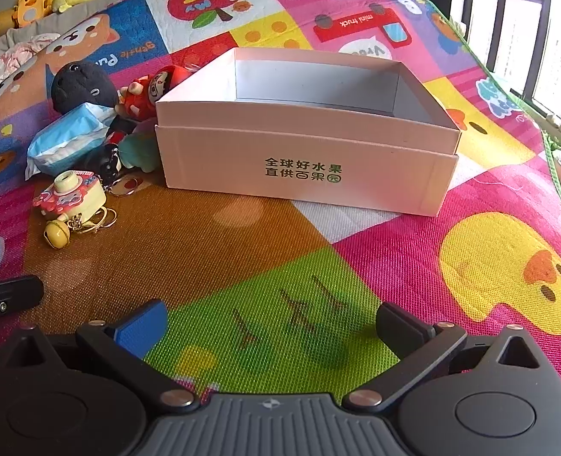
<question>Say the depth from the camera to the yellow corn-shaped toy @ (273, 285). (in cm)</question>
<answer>Not in view</answer>
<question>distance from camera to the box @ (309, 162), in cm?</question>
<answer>About 19.7 centimetres</answer>
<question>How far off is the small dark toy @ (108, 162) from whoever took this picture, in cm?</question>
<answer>About 21.8 centimetres</answer>
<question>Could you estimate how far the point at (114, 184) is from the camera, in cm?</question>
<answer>About 23.4 centimetres</answer>
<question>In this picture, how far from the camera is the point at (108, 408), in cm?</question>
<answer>About 4.8 centimetres</answer>
